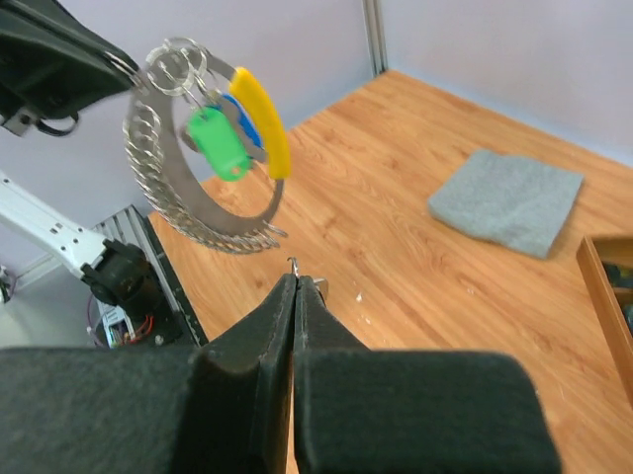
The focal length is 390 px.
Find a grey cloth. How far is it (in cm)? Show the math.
Location: (510, 201)
Opposite edges: (449, 180), (566, 218)
Size in the image = √((566 − 449)² + (218 − 180)²) = 123 px
Actual size ≈ 18.3 cm
Distance from the camera = focal length × actual size ÷ size in the image = 390 × 18.3 ÷ 123 = 58.0 cm
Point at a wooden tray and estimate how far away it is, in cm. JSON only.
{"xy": [596, 251], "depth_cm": 51.0}
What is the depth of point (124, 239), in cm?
82.0
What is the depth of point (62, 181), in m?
0.78
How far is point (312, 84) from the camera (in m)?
0.96
